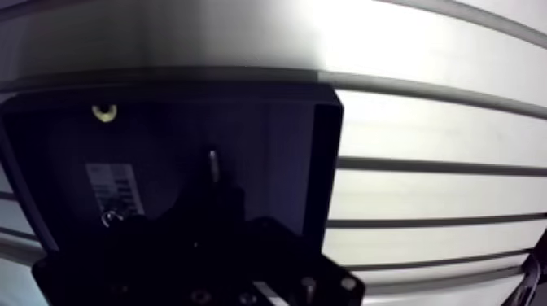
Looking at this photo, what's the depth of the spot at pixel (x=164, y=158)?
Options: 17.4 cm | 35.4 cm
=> 17.4 cm
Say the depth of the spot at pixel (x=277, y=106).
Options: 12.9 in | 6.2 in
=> 6.2 in
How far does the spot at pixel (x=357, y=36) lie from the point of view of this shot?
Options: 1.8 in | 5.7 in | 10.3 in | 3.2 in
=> 5.7 in
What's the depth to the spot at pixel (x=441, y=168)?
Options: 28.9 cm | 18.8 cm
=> 18.8 cm
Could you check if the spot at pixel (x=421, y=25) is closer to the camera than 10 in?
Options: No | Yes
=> Yes
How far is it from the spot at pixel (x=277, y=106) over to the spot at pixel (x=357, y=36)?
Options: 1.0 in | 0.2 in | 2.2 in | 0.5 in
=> 2.2 in
